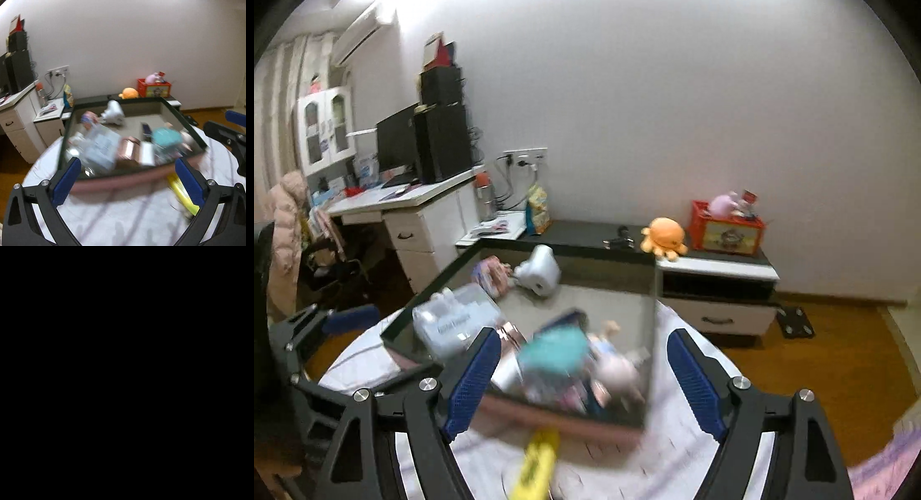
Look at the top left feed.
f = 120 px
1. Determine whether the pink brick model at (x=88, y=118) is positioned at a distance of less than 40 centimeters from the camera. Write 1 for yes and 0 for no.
1
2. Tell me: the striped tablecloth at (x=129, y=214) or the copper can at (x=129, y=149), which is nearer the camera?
The striped tablecloth is nearer.
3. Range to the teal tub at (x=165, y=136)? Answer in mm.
Somewhere near 190 millimeters.
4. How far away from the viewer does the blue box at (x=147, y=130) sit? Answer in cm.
Estimated at 27.5 centimeters.
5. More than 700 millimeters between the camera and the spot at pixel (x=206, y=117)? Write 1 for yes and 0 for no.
1
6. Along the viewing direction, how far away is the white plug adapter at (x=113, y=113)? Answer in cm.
29.3 centimeters.
